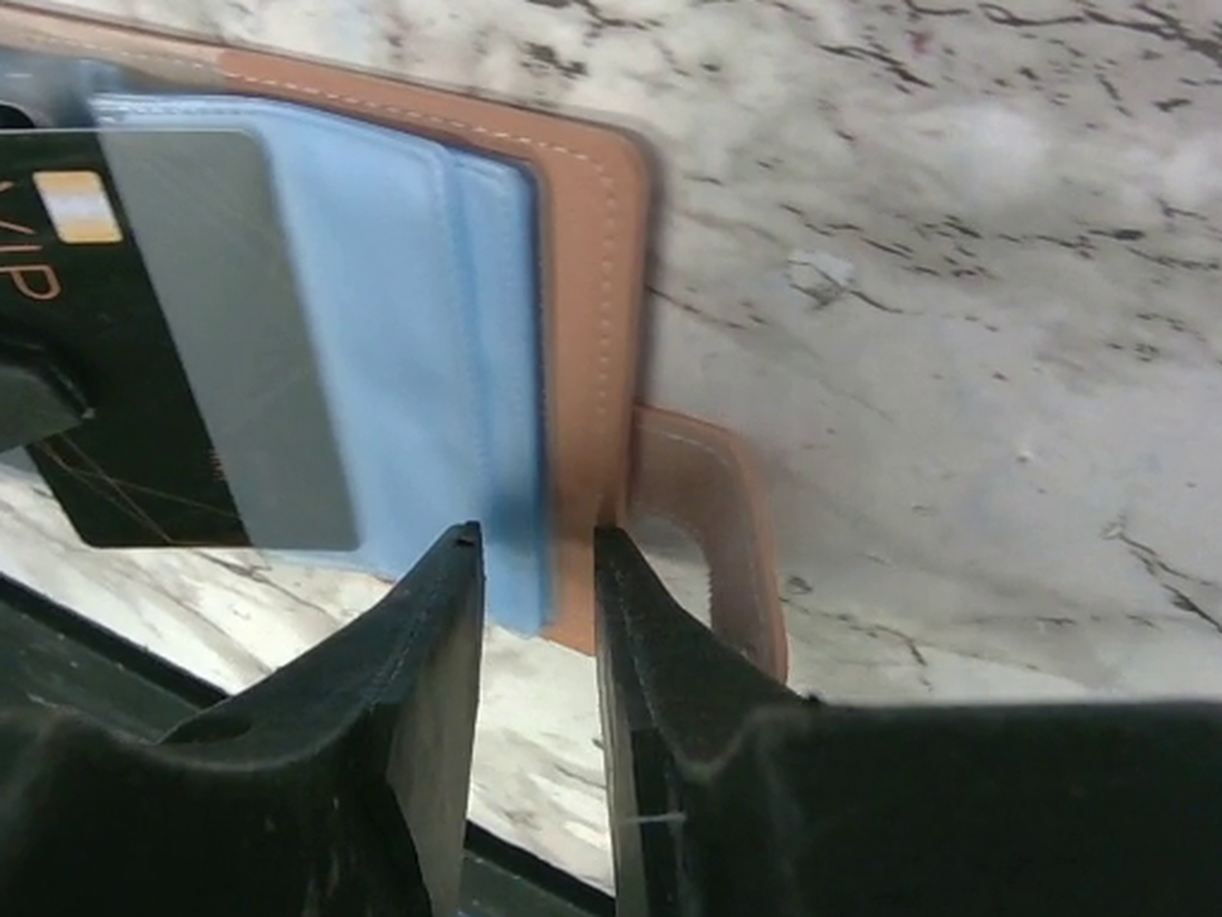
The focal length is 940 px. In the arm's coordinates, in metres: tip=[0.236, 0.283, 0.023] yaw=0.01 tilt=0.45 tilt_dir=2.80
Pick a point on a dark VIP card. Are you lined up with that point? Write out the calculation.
Dark VIP card: at (3, 216)
Spot straight below the gripper: (549, 531)
Error right in the image ≈ -0.074 m
Error up in the image ≈ 0.051 m
Image right, in the arm's axes = (cos(yaw), sin(yaw)) = (cos(0.01), sin(0.01)) = (1.000, 0.010)
Image up, in the arm's axes = (-sin(yaw), cos(yaw)) = (-0.010, 1.000)
Move = error right × image right + error up × image up = -0.074 × (1.000, 0.010) + 0.051 × (-0.010, 1.000) = (-0.075, 0.050) m
Target = tip + move = (0.236, 0.283) + (-0.075, 0.050) = (0.161, 0.333) m
Distance to move = √((-0.075)² + 0.050²) = 0.090 m
Lined up (within 0.02 m)? 0.090 ≥ 0.02, so no
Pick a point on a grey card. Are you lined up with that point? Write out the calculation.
Grey card: at (194, 189)
Spot straight below the gripper: (549, 531)
Error right in the image ≈ -0.048 m
Error up in the image ≈ 0.054 m
Image right, in the arm's axes = (cos(yaw), sin(yaw)) = (cos(0.01), sin(0.01)) = (1.000, 0.010)
Image up, in the arm's axes = (-sin(yaw), cos(yaw)) = (-0.010, 1.000)
Move = error right × image right + error up × image up = -0.048 × (1.000, 0.010) + 0.054 × (-0.010, 1.000) = (-0.049, 0.054) m
Target = tip + move = (0.236, 0.283) + (-0.049, 0.054) = (0.187, 0.337) m
Distance to move = √((-0.049)² + 0.054²) = 0.073 m
Lined up (within 0.02 m)? 0.073 ≥ 0.02, so no
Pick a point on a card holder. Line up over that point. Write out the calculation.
Card holder: at (585, 165)
Spot straight below the gripper: (549, 531)
Error right in the image ≈ 0.006 m
Error up in the image ≈ 0.064 m
Image right, in the arm's axes = (cos(yaw), sin(yaw)) = (cos(0.01), sin(0.01)) = (1.000, 0.010)
Image up, in the arm's axes = (-sin(yaw), cos(yaw)) = (-0.010, 1.000)
Move = error right × image right + error up × image up = 0.006 × (1.000, 0.010) + 0.064 × (-0.010, 1.000) = (0.005, 0.064) m
Target = tip + move = (0.236, 0.283) + (0.005, 0.064) = (0.241, 0.347) m
Distance to move = √(0.005² + 0.064²) = 0.064 m
Lined up before the move (within 0.02 m)? 0.064 ≥ 0.02, so no
